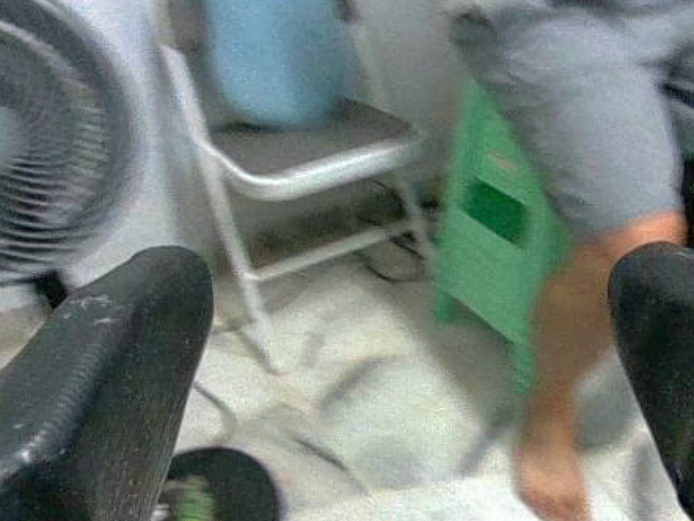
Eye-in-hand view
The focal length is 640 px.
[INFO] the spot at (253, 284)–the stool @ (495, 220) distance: 459 millimetres.
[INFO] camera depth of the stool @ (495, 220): 1070 millimetres.
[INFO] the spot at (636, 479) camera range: 978 millimetres.
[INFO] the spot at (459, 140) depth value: 1073 millimetres.
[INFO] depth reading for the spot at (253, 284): 1195 millimetres.
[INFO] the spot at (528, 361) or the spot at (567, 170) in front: The spot at (567, 170).
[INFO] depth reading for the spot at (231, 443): 1086 millimetres.
